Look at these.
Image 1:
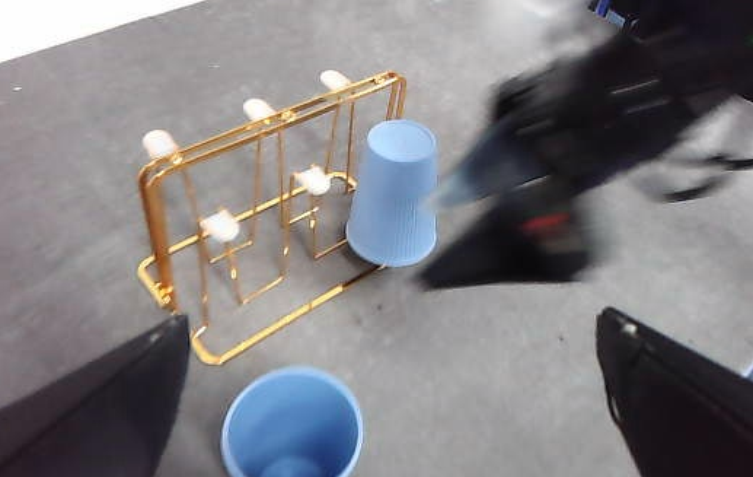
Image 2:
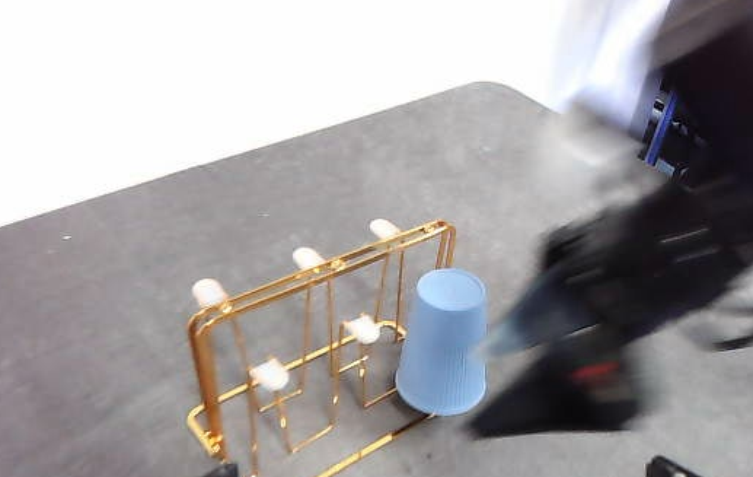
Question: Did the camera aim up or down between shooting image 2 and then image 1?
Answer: Down

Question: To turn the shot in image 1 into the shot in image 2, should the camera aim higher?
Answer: Yes

